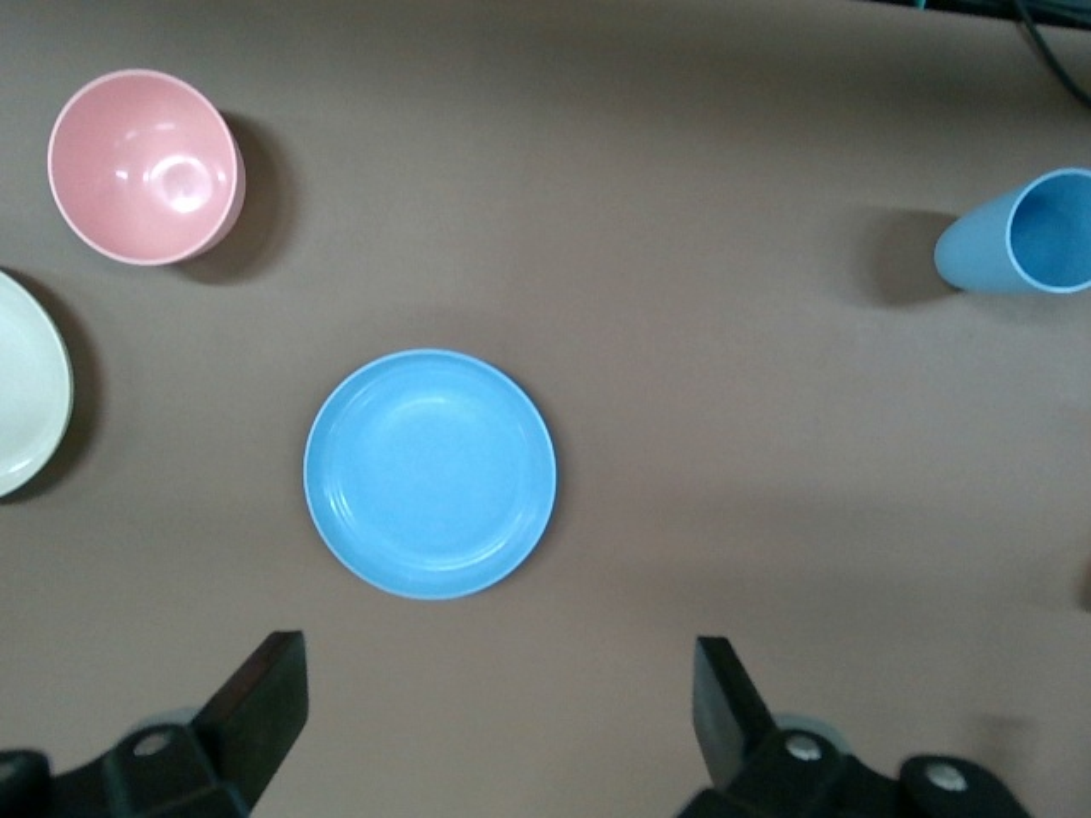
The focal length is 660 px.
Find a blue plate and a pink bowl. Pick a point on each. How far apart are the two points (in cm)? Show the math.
Blue plate: at (430, 464), depth: about 53.8 cm
Pink bowl: at (145, 162), depth: about 50.8 cm
Offset across the image: about 32.1 cm
Depth offset = 53.8 - 50.8 = 3.0 cm
Distance = sqrt(offset across the image^2 + depth offset^2) = sqrt(32.1^2 + 3.0^2) = 32.2 cm
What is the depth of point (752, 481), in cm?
54.1
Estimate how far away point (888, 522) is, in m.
0.543
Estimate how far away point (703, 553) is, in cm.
54.7
